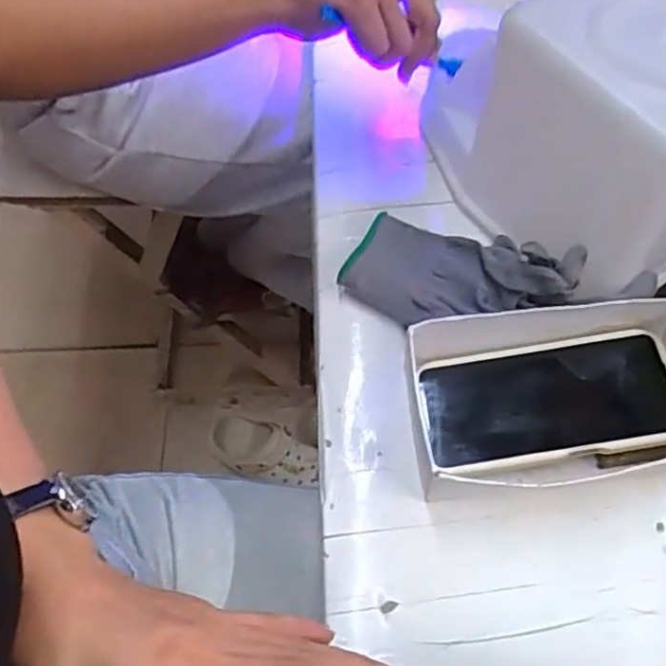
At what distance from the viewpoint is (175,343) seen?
1.38m

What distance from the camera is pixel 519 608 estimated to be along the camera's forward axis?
0.38m

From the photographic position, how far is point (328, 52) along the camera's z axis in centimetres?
63.8

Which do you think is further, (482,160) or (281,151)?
(281,151)

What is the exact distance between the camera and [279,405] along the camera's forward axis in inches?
52.22

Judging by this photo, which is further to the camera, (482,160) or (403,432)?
(482,160)

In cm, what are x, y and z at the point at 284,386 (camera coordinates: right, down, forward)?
(-9.2, 10.4, 131.0)

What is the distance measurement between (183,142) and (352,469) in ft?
1.32

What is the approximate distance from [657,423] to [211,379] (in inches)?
40.02

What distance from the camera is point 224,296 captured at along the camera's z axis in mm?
1054

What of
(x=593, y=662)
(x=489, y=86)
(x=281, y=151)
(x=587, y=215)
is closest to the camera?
(x=593, y=662)

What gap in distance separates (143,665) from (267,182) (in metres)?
0.55

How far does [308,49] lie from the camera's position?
643mm

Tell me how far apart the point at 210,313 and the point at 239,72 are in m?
0.46

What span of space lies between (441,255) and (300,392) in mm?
853

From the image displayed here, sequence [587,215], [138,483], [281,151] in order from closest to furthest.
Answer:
1. [587,215]
2. [138,483]
3. [281,151]

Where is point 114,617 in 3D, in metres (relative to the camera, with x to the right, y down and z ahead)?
(-0.086, 0.113, 0.268)

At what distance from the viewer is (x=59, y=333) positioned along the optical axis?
4.820ft

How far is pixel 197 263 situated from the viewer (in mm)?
1035

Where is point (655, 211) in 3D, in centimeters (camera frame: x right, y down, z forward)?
(18.6, -7.0, 38.1)

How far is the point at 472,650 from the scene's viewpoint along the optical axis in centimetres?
37.3

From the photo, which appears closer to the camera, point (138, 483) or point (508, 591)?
point (508, 591)

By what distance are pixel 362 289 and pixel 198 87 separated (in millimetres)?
309
